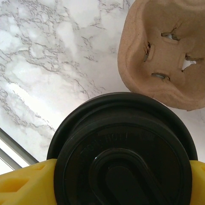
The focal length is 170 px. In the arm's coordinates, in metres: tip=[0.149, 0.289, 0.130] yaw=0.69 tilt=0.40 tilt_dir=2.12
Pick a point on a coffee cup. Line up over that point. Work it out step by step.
Coffee cup: pixel (121, 165)
Where the gripper would land: (122, 169)
Error right in the picture ≈ -0.001 m
Error up in the picture ≈ 0.008 m
Picture right, in the arm's axes = (cos(yaw), sin(yaw)) = (cos(0.69), sin(0.69)) = (0.771, 0.637)
Picture up, in the arm's axes = (-sin(yaw), cos(yaw)) = (-0.637, 0.771)
Move = error right * picture right + error up * picture up = -0.001 * (0.771, 0.637) + 0.008 * (-0.637, 0.771) = (-0.006, 0.006) m
New position = tip + move = (0.149, 0.289) + (-0.006, 0.006) = (0.143, 0.295) m
Distance to move = sqrt((-0.006)^2 + 0.006^2) = 0.008 m
Lined up before the move (within 0.02 m)? 0.008 < 0.02, so yes
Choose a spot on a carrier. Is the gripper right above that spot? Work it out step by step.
Carrier: pixel (178, 51)
Where the gripper would land: (122, 169)
Error right in the picture ≈ 0.069 m
Error up in the picture ≈ 0.093 m
Picture right, in the arm's axes = (cos(yaw), sin(yaw)) = (cos(0.69), sin(0.69)) = (0.771, 0.637)
Picture up, in the arm's axes = (-sin(yaw), cos(yaw)) = (-0.637, 0.771)
Move = error right * picture right + error up * picture up = 0.069 * (0.771, 0.637) + 0.093 * (-0.637, 0.771) = (-0.006, 0.116) m
New position = tip + move = (0.149, 0.289) + (-0.006, 0.116) = (0.143, 0.405) m
Distance to move = sqrt((-0.006)^2 + 0.116^2) = 0.116 m
Lined up (within 0.02 m)? 0.116 >= 0.02, so no
